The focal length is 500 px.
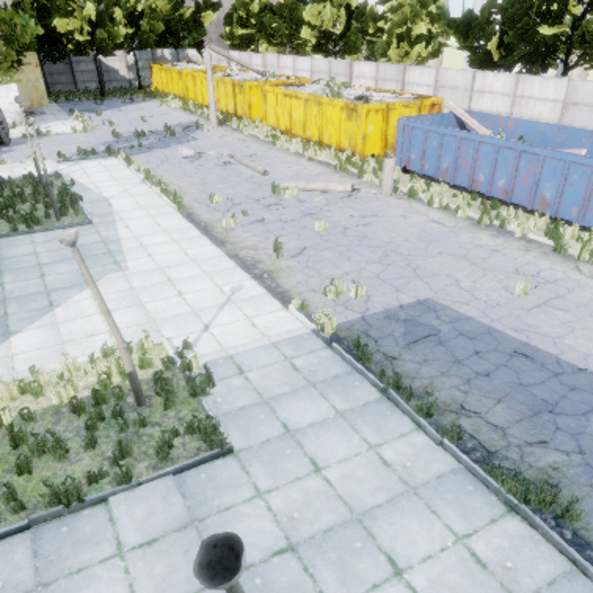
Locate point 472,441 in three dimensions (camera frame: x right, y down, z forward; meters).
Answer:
(2.92, 2.42, 8.02)

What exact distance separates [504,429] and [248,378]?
4.73 meters

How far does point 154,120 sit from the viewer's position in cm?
3947

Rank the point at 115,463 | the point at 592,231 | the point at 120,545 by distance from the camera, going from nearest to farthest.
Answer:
the point at 120,545, the point at 115,463, the point at 592,231

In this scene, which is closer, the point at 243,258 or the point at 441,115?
the point at 243,258

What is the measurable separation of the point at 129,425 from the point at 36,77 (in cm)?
4322

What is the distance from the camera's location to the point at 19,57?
2142 cm

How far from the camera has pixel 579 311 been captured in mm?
11982

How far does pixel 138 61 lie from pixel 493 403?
6158 cm

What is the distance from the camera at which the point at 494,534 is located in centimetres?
641

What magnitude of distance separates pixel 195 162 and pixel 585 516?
78.8 feet

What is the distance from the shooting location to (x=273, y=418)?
8637mm

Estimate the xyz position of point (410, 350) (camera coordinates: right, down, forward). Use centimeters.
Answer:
(241, 119, 1054)

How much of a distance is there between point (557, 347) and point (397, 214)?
9205mm

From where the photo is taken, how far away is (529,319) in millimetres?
11672

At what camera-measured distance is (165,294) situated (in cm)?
1311

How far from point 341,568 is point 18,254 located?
1402cm

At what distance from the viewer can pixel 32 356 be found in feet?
34.5

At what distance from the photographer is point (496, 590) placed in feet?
18.7

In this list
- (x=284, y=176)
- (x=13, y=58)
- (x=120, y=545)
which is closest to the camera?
(x=120, y=545)

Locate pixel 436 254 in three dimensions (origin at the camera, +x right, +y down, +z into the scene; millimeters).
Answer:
(4218, -1166, 15251)

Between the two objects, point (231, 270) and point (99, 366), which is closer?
point (99, 366)

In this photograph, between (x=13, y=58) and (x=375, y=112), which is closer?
(x=13, y=58)
